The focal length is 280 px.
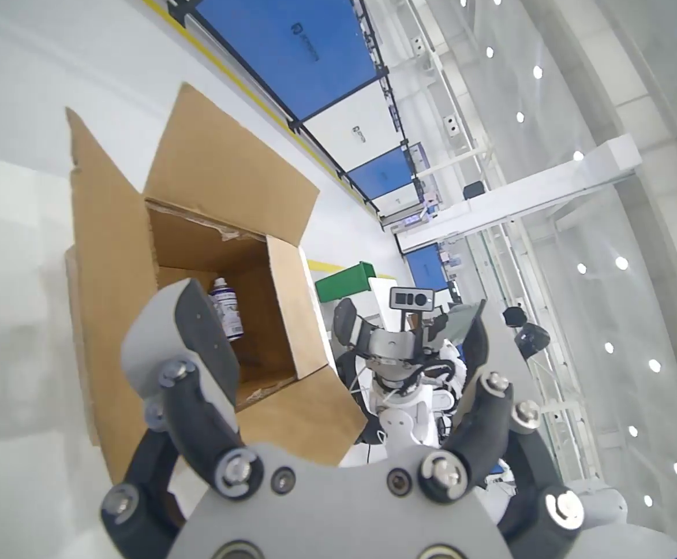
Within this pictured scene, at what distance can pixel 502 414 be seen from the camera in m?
0.072

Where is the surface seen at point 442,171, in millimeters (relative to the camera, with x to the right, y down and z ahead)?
(2233, -2308, 5904)

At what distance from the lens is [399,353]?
0.330 metres

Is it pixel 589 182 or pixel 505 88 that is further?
pixel 505 88

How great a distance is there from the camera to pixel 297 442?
1.055 ft

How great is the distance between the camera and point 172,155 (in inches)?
10.81

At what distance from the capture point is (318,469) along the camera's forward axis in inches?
2.34

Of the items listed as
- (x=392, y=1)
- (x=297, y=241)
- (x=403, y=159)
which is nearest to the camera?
(x=297, y=241)

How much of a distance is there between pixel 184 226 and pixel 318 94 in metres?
2.959

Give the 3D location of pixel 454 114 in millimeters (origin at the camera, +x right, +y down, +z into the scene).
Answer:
(2314, -3318, 5470)

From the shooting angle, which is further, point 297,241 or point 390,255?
point 390,255

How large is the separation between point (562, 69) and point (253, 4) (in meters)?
4.880

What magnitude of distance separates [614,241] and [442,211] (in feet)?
9.822

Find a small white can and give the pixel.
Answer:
(226, 316)

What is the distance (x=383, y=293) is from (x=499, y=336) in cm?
186.8

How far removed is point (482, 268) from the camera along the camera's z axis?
6403 mm

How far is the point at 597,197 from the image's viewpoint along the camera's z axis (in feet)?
14.764

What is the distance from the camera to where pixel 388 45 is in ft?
16.077
